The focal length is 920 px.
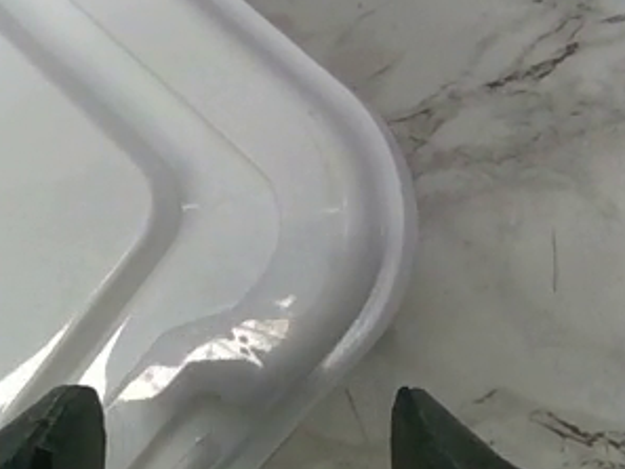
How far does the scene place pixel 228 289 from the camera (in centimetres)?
16.2

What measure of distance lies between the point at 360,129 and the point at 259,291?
33mm

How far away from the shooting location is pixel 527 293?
0.975ft

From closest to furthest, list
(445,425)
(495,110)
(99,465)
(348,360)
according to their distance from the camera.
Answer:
(445,425) < (99,465) < (348,360) < (495,110)

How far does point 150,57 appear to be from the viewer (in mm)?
167

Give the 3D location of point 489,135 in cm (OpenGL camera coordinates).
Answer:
(5.7, 3.2, -30.3)

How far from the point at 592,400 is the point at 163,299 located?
0.573 feet

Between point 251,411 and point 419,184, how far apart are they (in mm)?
162

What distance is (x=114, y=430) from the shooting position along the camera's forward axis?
0.553 ft

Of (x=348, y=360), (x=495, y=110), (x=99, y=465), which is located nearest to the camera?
(x=99, y=465)

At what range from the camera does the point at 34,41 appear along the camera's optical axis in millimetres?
174

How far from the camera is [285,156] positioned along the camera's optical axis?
0.160 metres

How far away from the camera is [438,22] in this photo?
1.017 ft

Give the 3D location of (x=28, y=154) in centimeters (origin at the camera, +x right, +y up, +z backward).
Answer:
(-5.5, 1.5, -17.4)

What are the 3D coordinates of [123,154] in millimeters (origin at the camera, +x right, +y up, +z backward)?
(-35, 15, -168)

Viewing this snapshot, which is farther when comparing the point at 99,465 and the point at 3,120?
the point at 3,120

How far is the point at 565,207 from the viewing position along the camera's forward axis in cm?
29.5

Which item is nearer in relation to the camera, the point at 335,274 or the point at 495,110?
the point at 335,274

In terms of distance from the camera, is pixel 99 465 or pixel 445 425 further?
pixel 99 465

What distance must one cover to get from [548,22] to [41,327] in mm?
199

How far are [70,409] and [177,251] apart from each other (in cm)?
4.5

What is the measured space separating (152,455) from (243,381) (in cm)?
2.3

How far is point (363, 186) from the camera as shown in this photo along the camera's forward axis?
15.8 cm
